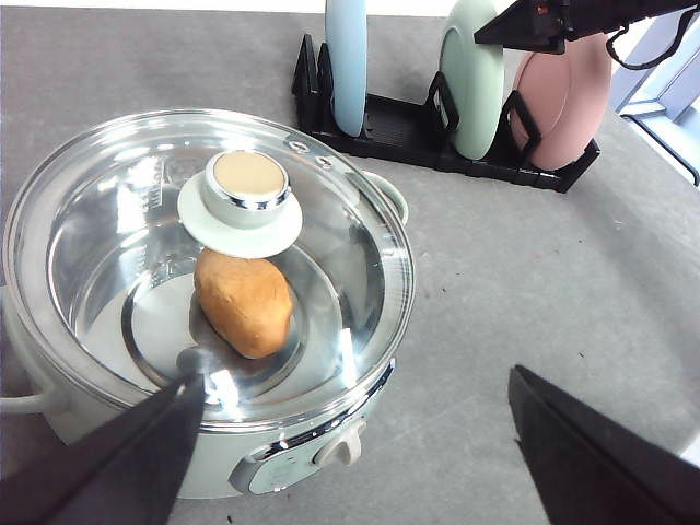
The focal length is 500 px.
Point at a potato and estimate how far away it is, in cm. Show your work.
Location: (244, 295)
Opposite edges: (198, 297), (290, 315)
Size in pixels = sqrt((290 - 198)**2 + (315 - 297)**2) = 94 px
Physical size ~ 6.6 cm
Depth = focal length * physical size / size in pixels = 500 * 6.6 / 94 = 35.1 cm
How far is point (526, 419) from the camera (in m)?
0.115
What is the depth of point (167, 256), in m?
0.398
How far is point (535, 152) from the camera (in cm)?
68.6
